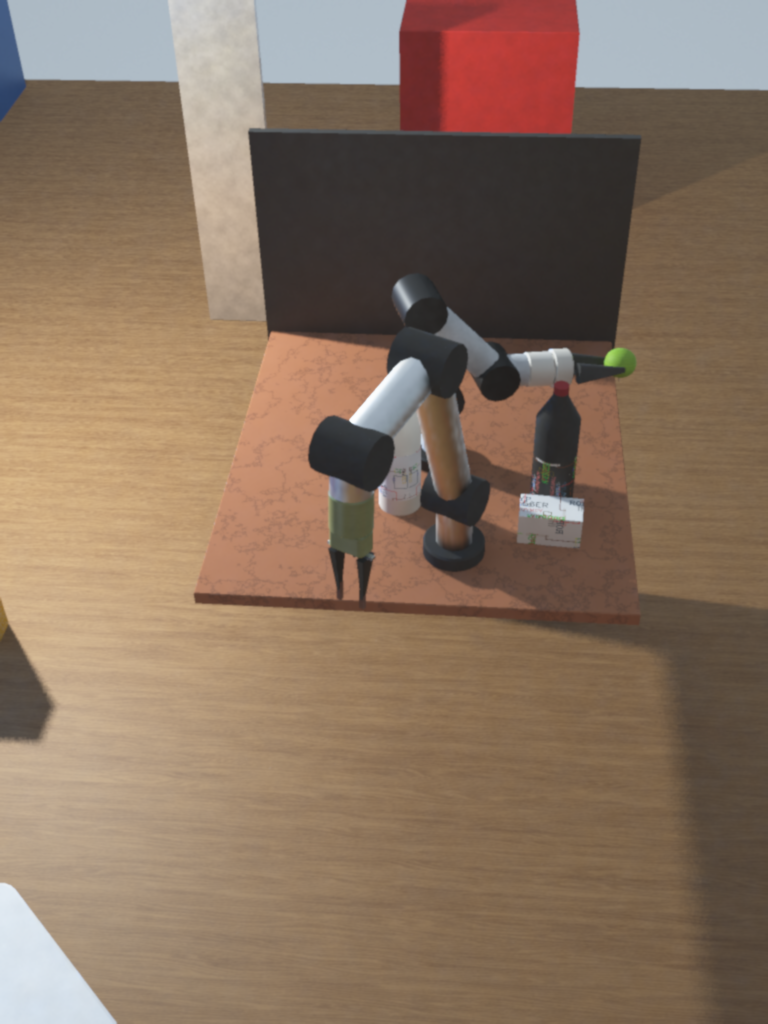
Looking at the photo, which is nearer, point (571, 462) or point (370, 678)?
point (571, 462)

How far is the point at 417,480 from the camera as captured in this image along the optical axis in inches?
94.91

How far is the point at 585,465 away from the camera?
256.3 centimetres

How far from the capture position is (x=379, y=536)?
240.0 cm

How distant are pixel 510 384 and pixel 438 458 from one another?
43.5 centimetres

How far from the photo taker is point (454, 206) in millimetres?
2735

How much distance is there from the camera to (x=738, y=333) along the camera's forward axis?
14.921 feet

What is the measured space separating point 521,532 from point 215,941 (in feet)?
3.870

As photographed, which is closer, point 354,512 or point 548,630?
point 354,512

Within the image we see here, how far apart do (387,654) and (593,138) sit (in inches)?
58.67

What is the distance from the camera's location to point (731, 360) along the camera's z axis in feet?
14.461

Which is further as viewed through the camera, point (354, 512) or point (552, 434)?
point (552, 434)

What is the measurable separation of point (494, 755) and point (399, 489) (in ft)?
3.173

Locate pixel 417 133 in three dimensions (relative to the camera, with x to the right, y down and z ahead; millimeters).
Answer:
(75, -846, 2635)

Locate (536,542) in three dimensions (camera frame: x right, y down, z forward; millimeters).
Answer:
(306, 61, 2369)

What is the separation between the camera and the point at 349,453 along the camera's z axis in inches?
71.19

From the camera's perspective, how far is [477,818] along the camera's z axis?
2.902 meters
